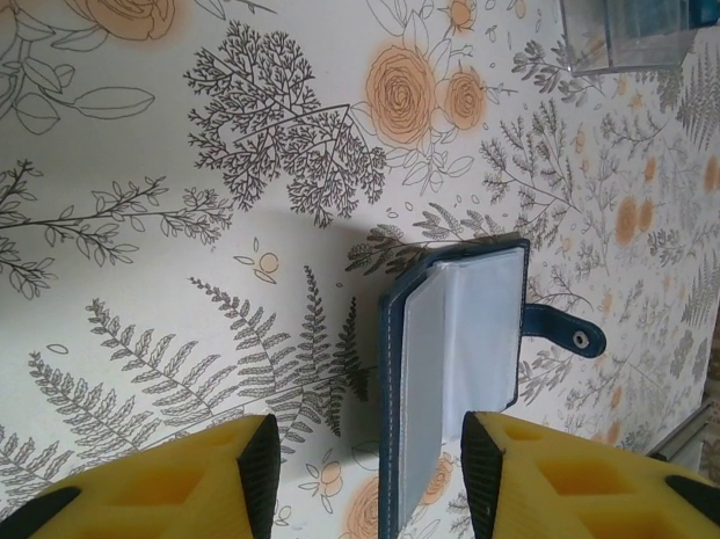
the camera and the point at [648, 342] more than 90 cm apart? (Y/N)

N

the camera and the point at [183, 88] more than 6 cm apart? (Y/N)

Y

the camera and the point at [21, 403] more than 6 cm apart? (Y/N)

Y

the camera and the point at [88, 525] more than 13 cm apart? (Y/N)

N

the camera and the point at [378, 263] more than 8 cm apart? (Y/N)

Y

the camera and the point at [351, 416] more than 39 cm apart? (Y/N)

N

